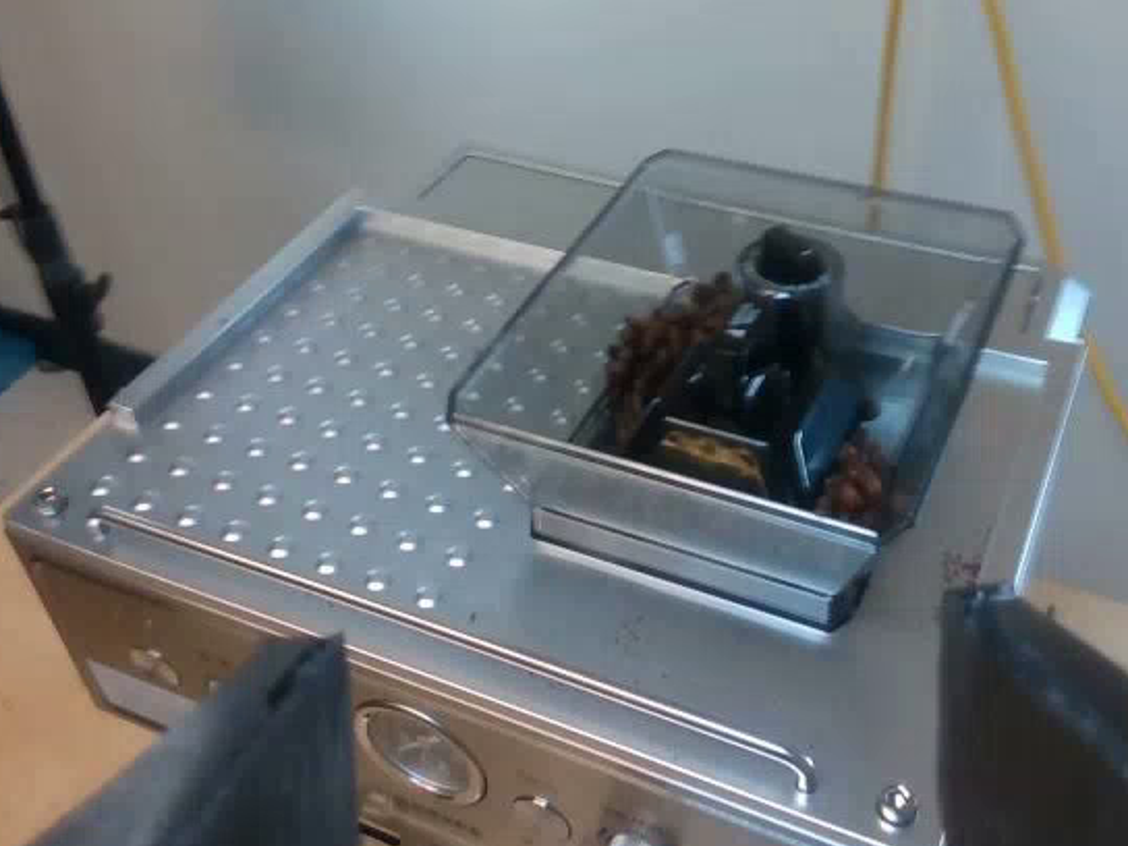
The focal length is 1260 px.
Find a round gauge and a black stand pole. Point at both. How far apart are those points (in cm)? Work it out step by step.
Round gauge: pixel (399, 737), depth ≈ 39.0 cm
Black stand pole: pixel (71, 297), depth ≈ 136.2 cm
Gap in the image plane ≈ 56.4 cm
Depth gap = 136.2 - 39.0 = 97.2 cm
Total distance = √(gap in the image plane² + depth gap²) = √(56.4² + 97.2²) = 112.4 cm
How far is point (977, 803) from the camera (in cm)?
10.9
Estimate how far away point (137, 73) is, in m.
1.610
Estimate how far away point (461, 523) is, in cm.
40.8
